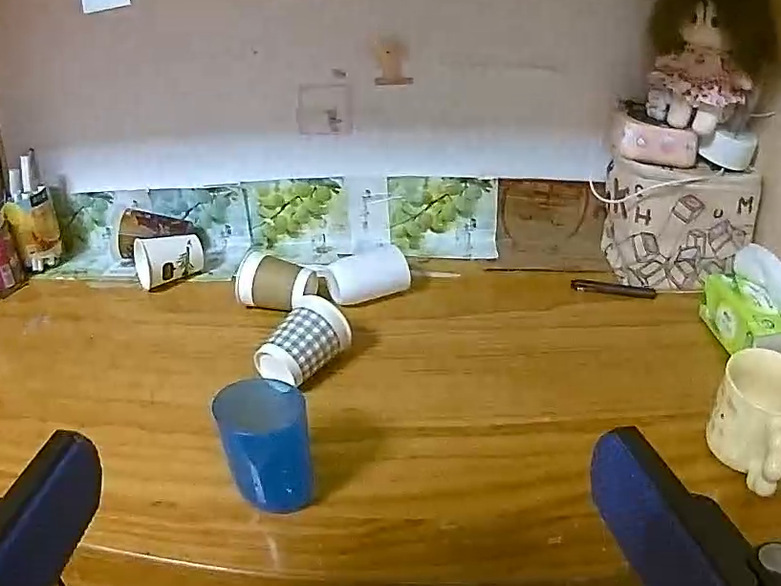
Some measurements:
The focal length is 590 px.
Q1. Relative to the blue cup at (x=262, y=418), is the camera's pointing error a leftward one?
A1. No.

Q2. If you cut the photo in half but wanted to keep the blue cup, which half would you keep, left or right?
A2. Left.

